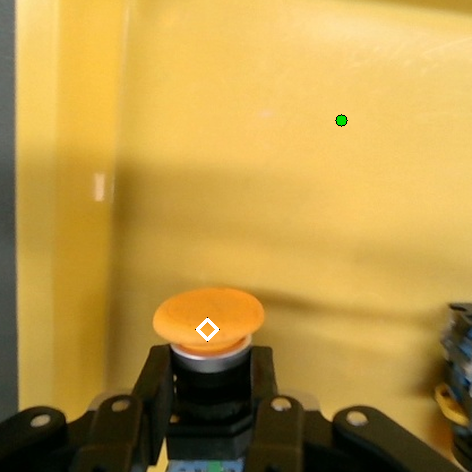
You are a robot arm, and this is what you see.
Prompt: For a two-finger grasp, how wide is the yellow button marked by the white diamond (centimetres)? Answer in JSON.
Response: {"estimate_cm": 3.8}

